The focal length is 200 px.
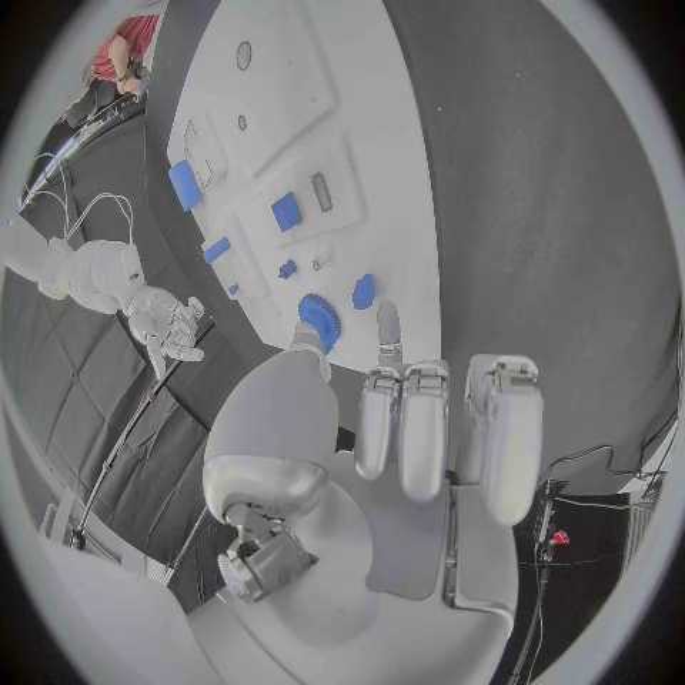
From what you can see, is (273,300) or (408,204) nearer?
(408,204)

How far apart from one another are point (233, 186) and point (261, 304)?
17.1 centimetres

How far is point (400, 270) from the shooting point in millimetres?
150

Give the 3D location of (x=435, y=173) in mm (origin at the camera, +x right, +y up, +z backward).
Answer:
(58, 88, -98)

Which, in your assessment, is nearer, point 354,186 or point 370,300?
point 354,186

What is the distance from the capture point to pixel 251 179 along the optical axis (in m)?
0.16

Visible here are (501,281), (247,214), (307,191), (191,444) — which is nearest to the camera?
(501,281)

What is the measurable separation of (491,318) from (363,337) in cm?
13.6

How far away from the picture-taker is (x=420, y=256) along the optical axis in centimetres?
13.4

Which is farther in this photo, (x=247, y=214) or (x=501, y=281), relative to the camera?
(x=247, y=214)

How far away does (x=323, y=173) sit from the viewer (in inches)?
4.80

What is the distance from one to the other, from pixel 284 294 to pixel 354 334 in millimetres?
113

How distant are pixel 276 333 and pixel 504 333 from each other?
34.8cm

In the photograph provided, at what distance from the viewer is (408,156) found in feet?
0.31

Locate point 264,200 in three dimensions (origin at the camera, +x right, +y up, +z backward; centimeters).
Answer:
(-8.3, 11.6, -16.4)

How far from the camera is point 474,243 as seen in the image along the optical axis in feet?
0.36

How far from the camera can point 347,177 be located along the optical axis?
11.7 cm

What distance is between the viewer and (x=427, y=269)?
137 mm

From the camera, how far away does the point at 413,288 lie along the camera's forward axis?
0.506ft

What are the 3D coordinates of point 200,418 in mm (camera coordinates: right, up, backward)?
(-871, -360, -919)

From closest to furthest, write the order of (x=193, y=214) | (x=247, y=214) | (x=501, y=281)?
(x=501, y=281)
(x=247, y=214)
(x=193, y=214)

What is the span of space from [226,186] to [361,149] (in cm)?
18.9

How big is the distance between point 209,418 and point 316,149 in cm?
126.5
